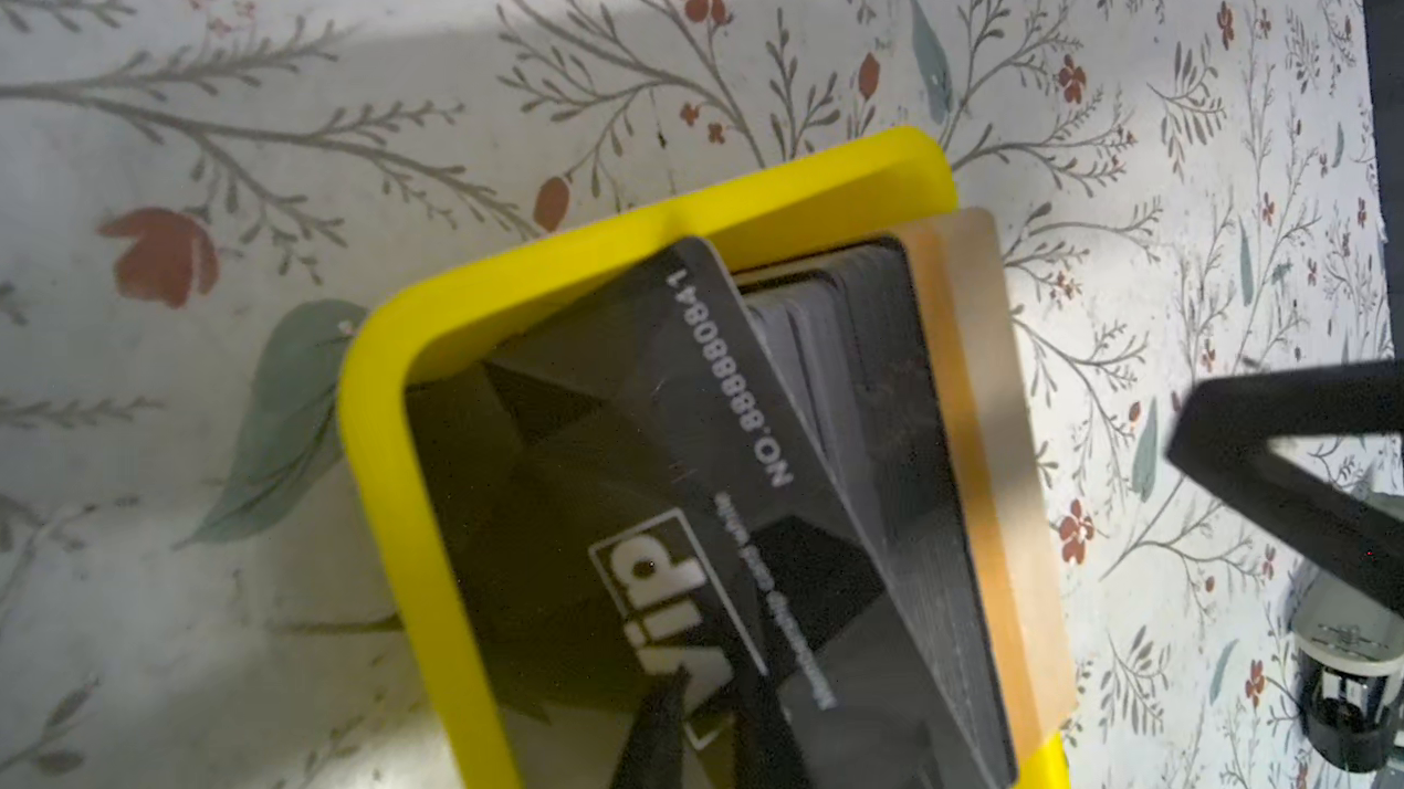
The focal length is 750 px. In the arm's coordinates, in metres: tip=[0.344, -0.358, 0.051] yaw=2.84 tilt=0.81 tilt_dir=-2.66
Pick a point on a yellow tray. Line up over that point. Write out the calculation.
Yellow tray: at (848, 182)
Going straight down, the gripper lands at: (568, 642)
Error right in the picture ≈ 0.023 m
Error up in the picture ≈ 0.067 m
Picture right, in the arm's axes = (cos(yaw), sin(yaw)) = (cos(2.84), sin(2.84)) = (-0.955, 0.297)
Picture up, in the arm's axes = (-sin(yaw), cos(yaw)) = (-0.297, -0.955)
Move = error right · picture right + error up · picture up = 0.023 · (-0.955, 0.297) + 0.067 · (-0.297, -0.955) = (-0.042, -0.057) m
Goal = tip + move = (0.344, -0.358) + (-0.042, -0.057) = (0.302, -0.415) m
Distance to move = √((-0.042)² + (-0.057)²) = 0.071 m
Lined up to begin with (within 0.02 m)? 0.071 ≥ 0.02, so no
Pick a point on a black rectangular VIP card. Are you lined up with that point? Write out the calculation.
Black rectangular VIP card: at (649, 533)
Going straight down, the gripper lands at: (568, 642)
Error right in the picture ≈ -0.007 m (as if seen from straight overhead; perspective puts the point's pixel right of the landing spot)
Error up in the picture ≈ 0.024 m
Picture right, in the arm's axes = (cos(yaw), sin(yaw)) = (cos(2.84), sin(2.84)) = (-0.955, 0.297)
Picture up, in the arm's axes = (-sin(yaw), cos(yaw)) = (-0.297, -0.955)
Move = error right · picture right + error up · picture up = -0.007 · (-0.955, 0.297) + 0.024 · (-0.297, -0.955) = (0.000, -0.025) m
Goal = tip + move = (0.344, -0.358) + (0.000, -0.025) = (0.344, -0.383) m
Distance to move = √(0.000² + (-0.025)²) = 0.025 m
Lined up (within 0.02 m)? 0.025 ≥ 0.02, so no
